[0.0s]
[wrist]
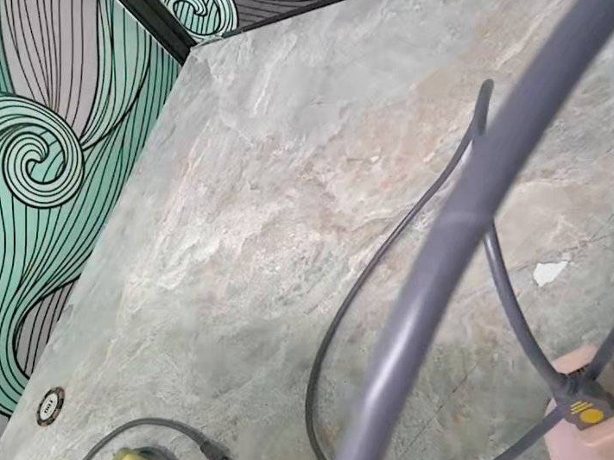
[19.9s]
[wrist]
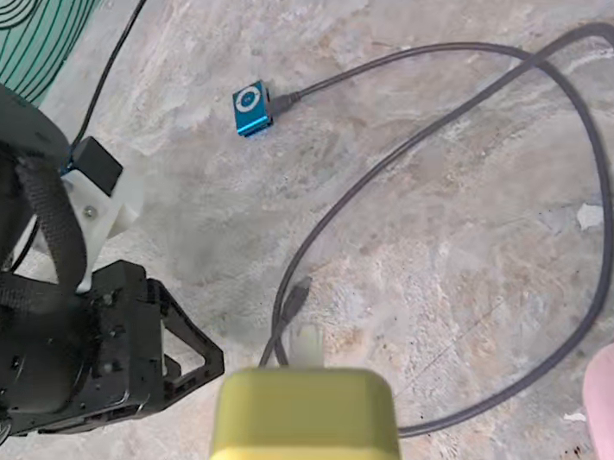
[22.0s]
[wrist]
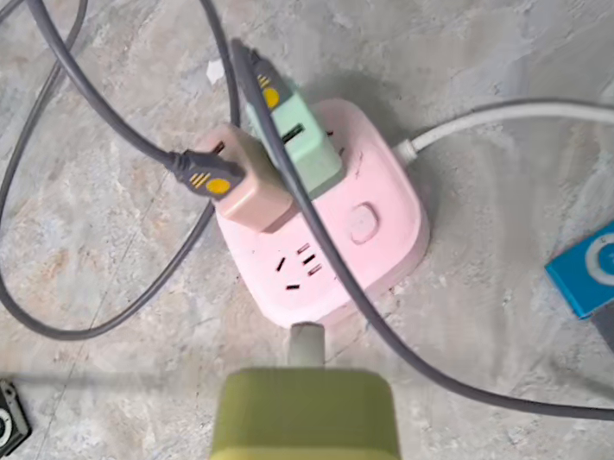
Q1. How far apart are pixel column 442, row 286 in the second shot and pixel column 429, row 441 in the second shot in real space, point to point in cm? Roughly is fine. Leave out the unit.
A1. 9

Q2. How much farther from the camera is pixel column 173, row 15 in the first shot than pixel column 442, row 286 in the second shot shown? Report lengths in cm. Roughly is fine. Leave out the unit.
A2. 45

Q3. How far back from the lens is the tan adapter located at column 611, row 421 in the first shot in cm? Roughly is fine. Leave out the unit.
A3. 23

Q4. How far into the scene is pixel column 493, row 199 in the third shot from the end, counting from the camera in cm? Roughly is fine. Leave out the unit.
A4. 7

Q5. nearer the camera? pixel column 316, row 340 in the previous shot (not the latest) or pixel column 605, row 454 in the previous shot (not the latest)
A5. pixel column 605, row 454 in the previous shot (not the latest)

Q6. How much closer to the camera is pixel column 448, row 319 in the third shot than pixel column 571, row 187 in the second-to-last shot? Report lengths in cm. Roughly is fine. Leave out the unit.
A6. 7

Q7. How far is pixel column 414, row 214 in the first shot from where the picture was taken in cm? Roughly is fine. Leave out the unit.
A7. 44

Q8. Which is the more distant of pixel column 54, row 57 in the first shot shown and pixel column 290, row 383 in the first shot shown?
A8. pixel column 54, row 57 in the first shot shown

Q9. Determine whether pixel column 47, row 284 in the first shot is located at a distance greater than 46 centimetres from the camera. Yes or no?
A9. Yes.

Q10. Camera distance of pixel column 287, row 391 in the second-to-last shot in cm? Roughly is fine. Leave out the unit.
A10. 8

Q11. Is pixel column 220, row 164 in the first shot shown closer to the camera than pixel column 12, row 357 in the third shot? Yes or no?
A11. No.

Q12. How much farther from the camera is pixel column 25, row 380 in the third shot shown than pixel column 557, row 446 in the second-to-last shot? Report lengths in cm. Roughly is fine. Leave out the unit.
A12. 7

